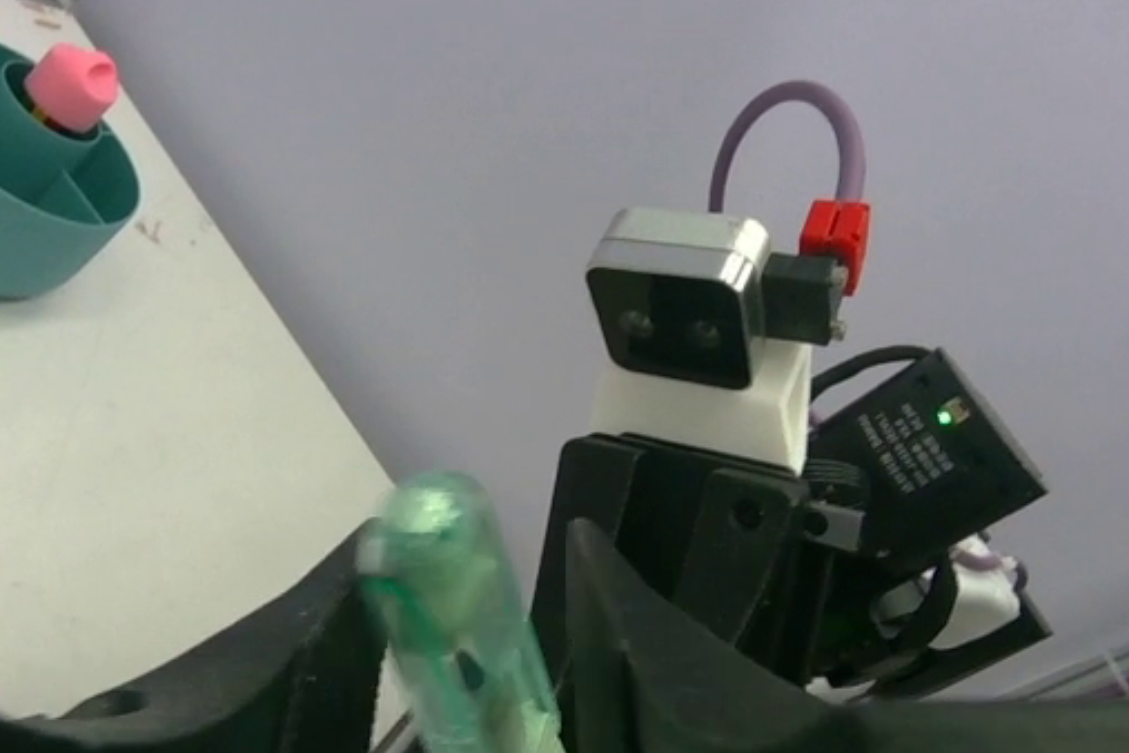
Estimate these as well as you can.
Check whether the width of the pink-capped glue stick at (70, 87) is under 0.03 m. no
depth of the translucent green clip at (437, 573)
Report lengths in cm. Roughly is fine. approximately 12 cm
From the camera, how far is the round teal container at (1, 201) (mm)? approximately 480 mm
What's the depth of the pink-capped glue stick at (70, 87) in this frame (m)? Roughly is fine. approximately 0.49 m
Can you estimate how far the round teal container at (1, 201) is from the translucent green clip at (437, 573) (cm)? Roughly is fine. approximately 48 cm
